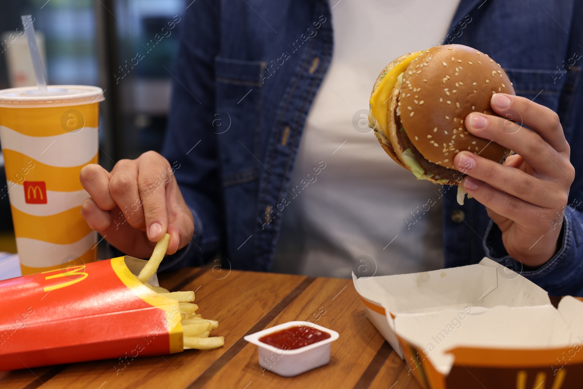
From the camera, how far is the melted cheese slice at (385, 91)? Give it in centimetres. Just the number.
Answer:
52.9
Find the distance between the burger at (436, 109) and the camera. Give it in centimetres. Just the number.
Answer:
49.7
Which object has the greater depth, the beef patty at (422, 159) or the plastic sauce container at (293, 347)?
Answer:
beef patty
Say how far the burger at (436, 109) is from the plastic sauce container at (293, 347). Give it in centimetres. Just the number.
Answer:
19.0
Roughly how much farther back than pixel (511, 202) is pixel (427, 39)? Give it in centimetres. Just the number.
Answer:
16.4
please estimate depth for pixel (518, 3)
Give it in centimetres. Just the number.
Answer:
63.7
